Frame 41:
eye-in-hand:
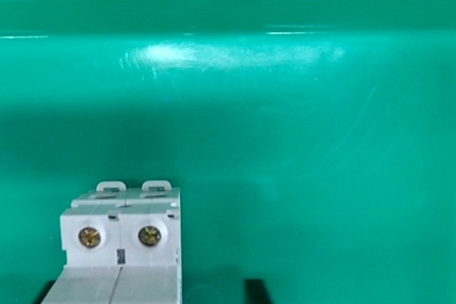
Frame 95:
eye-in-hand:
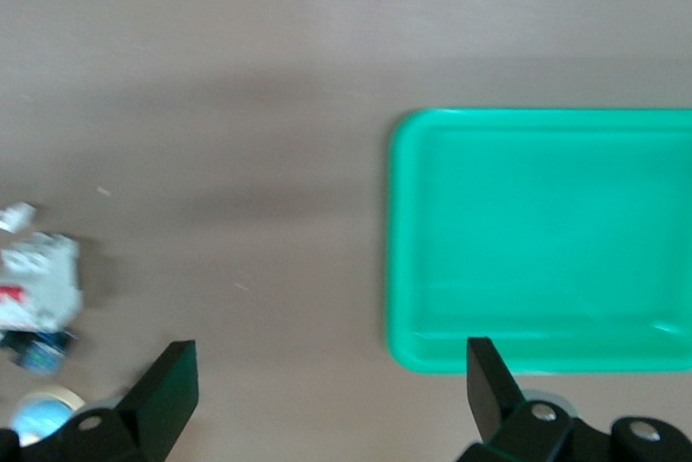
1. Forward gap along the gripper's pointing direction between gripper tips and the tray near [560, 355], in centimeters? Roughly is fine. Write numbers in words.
Twenty-eight centimetres.
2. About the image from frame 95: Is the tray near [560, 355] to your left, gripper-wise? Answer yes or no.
No.
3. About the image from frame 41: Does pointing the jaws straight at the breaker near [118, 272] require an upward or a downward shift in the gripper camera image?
Up.
